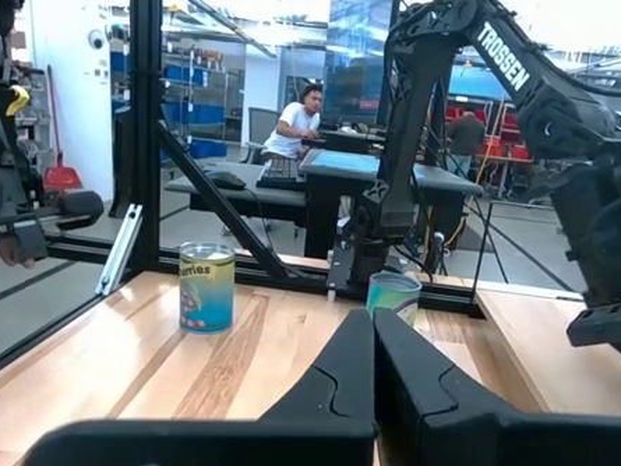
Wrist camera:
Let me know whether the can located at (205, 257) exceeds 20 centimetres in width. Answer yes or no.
no
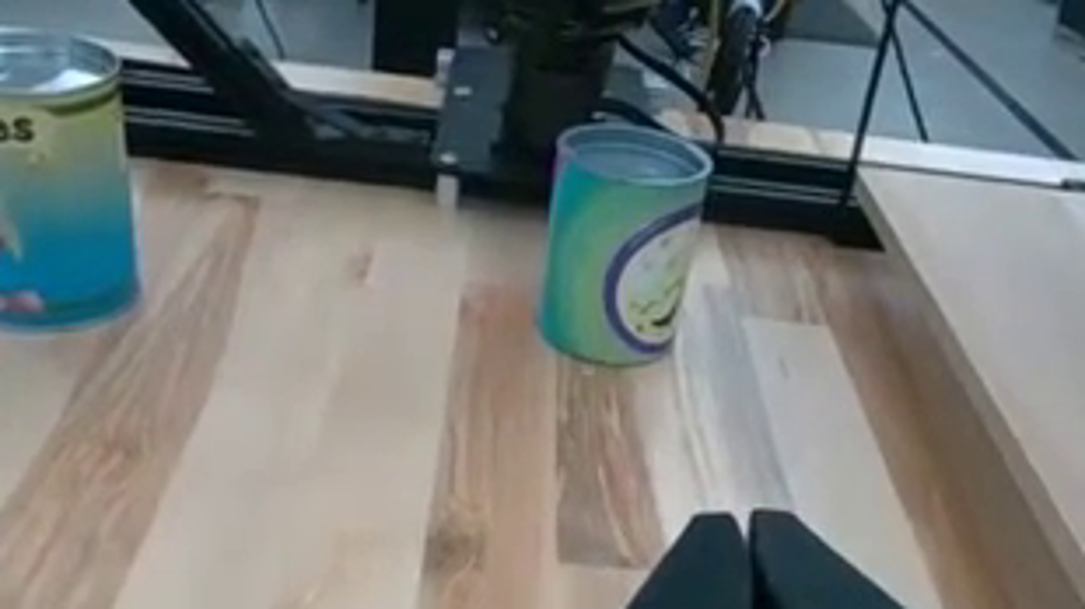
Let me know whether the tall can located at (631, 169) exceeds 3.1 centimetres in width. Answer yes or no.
yes
